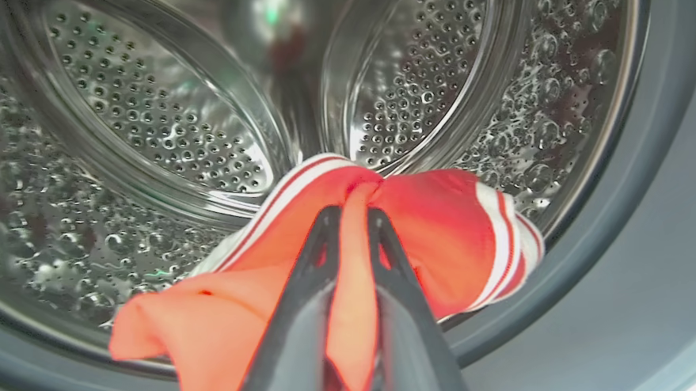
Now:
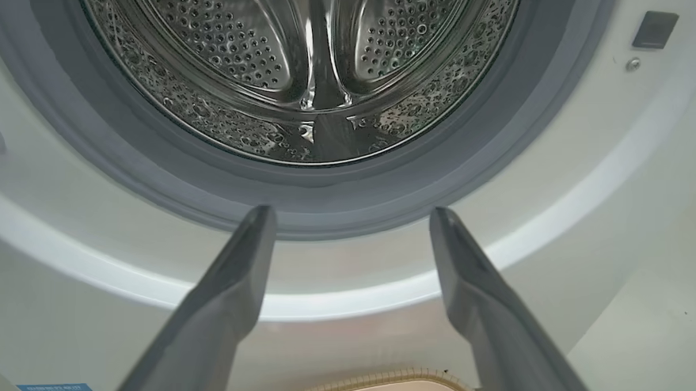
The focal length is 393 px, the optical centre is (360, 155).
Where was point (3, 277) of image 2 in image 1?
out of view
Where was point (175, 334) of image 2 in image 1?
on the gripper
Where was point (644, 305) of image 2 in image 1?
out of view
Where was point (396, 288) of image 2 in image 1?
out of view
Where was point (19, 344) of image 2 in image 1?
out of view
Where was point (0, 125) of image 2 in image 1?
out of view
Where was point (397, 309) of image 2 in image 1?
out of view
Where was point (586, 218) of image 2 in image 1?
out of view
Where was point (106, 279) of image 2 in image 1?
out of view
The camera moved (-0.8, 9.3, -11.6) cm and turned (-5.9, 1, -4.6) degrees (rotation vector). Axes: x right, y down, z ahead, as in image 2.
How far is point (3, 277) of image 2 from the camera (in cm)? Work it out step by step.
In image 1: out of view, so can't triangulate
Depth by eye ~ 26.2 cm
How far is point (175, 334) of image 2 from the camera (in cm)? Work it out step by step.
In image 1: it moves with the camera, so can't triangulate
Depth by eye ~ 6.5 cm
